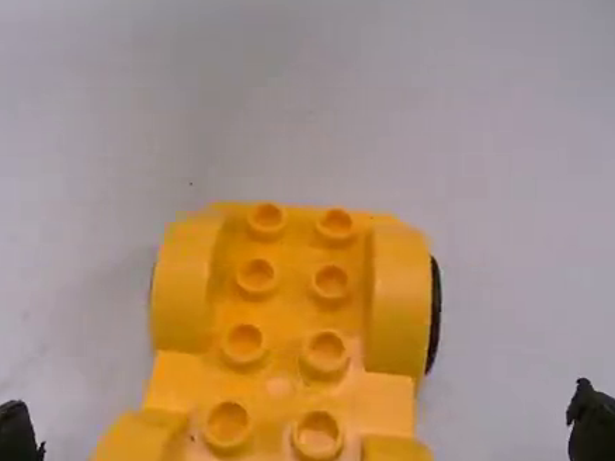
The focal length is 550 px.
What is the depth value of pixel (600, 160) in centimetres? Roughly is fine. Digits only.
Answer:
18
How far does the camera sit from pixel (407, 59) in centimetres? Roughly is fine. Digits only.
Answer:
21
which of pixel (504, 329) and pixel (538, 114) does the camera see from farther away
Answer:
pixel (538, 114)
